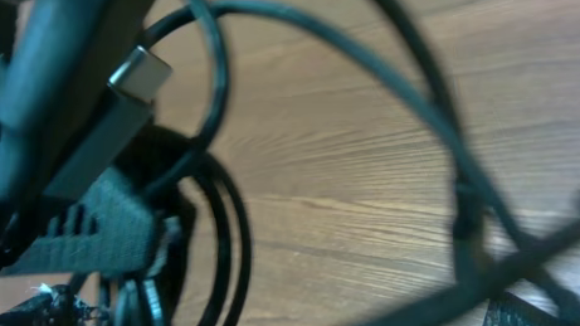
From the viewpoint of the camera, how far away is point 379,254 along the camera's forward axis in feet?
1.57

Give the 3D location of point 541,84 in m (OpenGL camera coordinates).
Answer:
(0.312, 0.097, -0.503)

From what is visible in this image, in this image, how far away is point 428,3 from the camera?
2.240 ft

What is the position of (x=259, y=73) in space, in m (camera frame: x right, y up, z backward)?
(-0.063, 0.186, -0.849)

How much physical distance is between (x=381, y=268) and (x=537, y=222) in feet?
0.55

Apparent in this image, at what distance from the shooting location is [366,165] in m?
0.57

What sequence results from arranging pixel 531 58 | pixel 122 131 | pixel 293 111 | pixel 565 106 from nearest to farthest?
pixel 122 131, pixel 565 106, pixel 531 58, pixel 293 111

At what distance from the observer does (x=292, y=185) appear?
0.61 metres

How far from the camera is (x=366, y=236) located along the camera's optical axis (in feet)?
1.65

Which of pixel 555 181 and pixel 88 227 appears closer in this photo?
pixel 88 227

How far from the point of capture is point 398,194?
20.20 inches

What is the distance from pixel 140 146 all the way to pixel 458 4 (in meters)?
0.69

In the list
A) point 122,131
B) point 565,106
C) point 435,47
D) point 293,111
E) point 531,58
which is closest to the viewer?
point 122,131

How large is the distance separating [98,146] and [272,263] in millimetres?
478

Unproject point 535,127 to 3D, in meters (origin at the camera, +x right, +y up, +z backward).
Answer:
(0.286, 0.041, -0.474)

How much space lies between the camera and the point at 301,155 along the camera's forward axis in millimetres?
643

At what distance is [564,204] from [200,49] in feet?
2.71

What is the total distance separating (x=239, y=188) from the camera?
66.9cm

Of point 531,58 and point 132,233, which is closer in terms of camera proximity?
point 132,233

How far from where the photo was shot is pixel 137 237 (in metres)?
0.10

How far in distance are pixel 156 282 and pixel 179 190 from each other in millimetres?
24

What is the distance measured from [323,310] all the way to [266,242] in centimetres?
13.8

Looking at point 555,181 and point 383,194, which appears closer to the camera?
point 555,181
